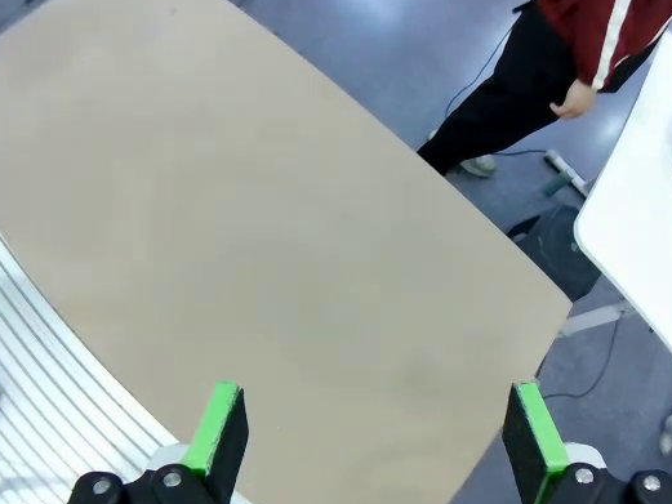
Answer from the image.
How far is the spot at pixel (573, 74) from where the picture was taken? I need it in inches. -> about 38.0 in
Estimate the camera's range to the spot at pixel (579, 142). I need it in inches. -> about 84.5 in
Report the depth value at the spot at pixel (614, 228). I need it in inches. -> about 34.4 in
